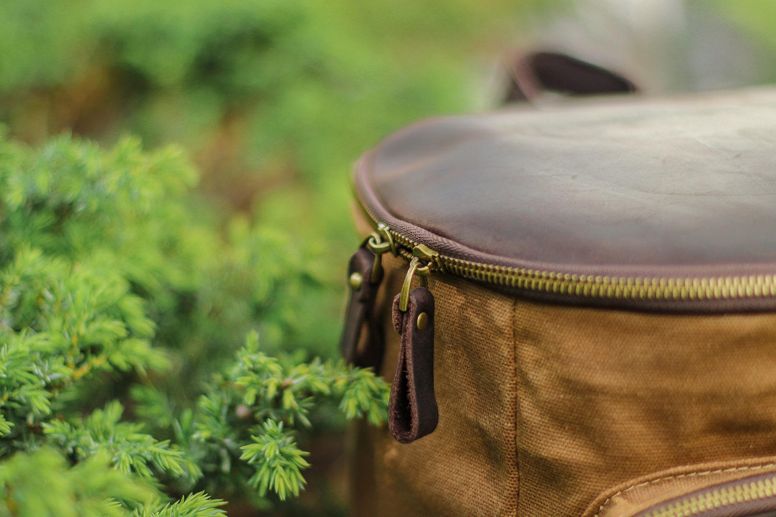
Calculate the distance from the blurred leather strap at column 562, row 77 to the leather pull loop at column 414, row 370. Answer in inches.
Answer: Somewhere around 9.4 in.
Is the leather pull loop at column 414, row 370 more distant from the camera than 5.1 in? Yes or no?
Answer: Yes.
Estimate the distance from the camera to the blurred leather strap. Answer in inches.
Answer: 15.8 in or so.
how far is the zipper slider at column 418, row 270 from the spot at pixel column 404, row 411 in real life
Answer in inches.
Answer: Somewhere around 1.6 in.
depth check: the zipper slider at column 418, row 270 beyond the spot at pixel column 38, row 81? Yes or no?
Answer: No.
